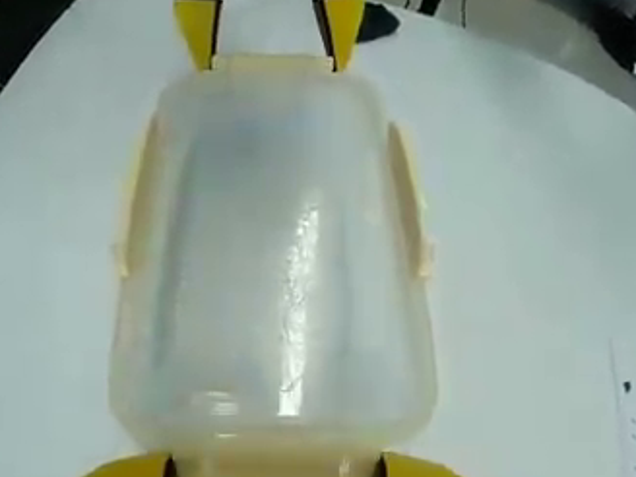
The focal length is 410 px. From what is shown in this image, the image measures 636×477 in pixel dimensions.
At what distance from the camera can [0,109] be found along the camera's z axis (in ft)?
0.901

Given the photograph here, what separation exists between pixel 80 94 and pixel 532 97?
514mm

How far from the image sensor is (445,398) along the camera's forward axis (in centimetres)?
23.2

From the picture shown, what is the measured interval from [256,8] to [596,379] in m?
0.508

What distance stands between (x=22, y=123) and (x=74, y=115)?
1.99 inches

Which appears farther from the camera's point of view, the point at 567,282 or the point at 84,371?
the point at 567,282

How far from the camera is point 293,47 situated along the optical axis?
0.387 metres

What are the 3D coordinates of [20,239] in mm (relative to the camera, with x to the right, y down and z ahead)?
(-198, -2, 221)

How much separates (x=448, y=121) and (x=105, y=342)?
0.350 meters

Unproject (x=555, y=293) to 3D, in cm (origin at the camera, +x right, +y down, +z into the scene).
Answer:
(19.9, 4.3, 29.6)

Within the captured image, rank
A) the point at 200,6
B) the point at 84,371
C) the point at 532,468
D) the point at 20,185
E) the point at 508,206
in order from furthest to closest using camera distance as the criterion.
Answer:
the point at 508,206 → the point at 20,185 → the point at 532,468 → the point at 84,371 → the point at 200,6

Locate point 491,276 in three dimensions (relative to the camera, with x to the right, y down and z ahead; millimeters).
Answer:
(132, 27, 289)

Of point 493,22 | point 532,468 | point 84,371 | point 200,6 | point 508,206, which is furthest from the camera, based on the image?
point 493,22

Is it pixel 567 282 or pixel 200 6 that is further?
pixel 567 282

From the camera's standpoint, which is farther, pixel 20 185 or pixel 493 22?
pixel 493 22

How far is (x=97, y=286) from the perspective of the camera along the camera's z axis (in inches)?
8.64

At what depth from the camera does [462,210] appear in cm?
31.6

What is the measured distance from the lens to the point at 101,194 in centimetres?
25.2

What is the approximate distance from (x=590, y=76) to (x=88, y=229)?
11.056 feet

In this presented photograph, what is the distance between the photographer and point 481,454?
217 mm

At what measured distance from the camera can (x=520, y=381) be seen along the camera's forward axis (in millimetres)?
249

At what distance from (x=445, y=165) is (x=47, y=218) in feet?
1.032

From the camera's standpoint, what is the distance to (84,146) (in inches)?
10.67
